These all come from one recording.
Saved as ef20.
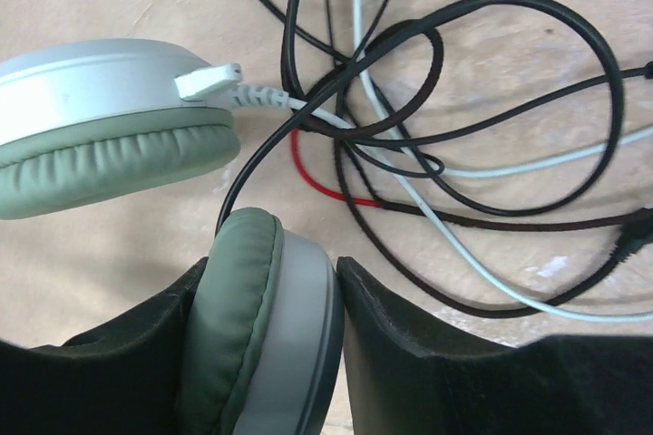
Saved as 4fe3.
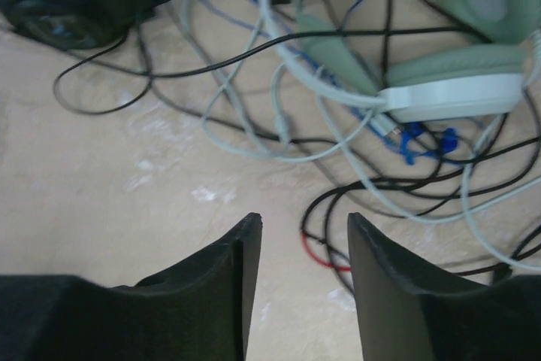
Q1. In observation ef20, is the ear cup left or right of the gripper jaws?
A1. left

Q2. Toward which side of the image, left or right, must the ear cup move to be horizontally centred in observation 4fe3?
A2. left

